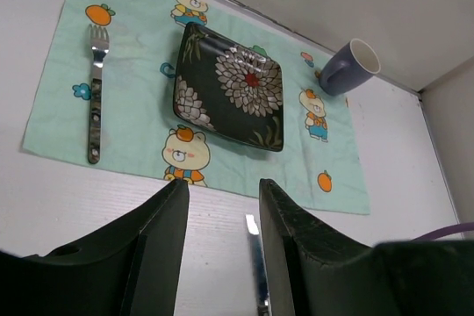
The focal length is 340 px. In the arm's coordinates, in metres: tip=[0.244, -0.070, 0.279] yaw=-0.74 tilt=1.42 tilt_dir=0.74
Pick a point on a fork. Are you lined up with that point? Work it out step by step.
Fork: at (98, 32)
Where the gripper would land if lowered vertically: (98, 274)
Gap right in the image ≈ -0.057 m
Gap up in the image ≈ 0.311 m
Image right, in the arm's axes = (cos(yaw), sin(yaw)) = (cos(-0.74), sin(-0.74)) = (0.738, -0.674)
Image up, in the arm's axes = (-sin(yaw), cos(yaw)) = (0.674, 0.738)
Move = gap right × image right + gap up × image up = -0.057 × (0.738, -0.674) + 0.311 × (0.674, 0.738) = (0.168, 0.268) m
New position = tip + move = (0.244, -0.070) + (0.168, 0.268) = (0.412, 0.198) m
Distance to move = √(0.168² + 0.268²) = 0.316 m
Lined up (within 0.02 m)? 0.316 ≥ 0.02, so no
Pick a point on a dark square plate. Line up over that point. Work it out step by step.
Dark square plate: at (227, 85)
Where the gripper would land if lowered vertically: (98, 274)
Gap right in the image ≈ 0.148 m
Gap up in the image ≈ 0.302 m
Image right, in the arm's axes = (cos(yaw), sin(yaw)) = (cos(-0.74), sin(-0.74)) = (0.738, -0.674)
Image up, in the arm's axes = (-sin(yaw), cos(yaw)) = (0.674, 0.738)
Move = gap right × image right + gap up × image up = 0.148 × (0.738, -0.674) + 0.302 × (0.674, 0.738) = (0.313, 0.123) m
New position = tip + move = (0.244, -0.070) + (0.313, 0.123) = (0.557, 0.053) m
Distance to move = √(0.313² + 0.123²) = 0.336 m
Lined up before moving (within 0.02 m)? 0.336 ≥ 0.02, so no
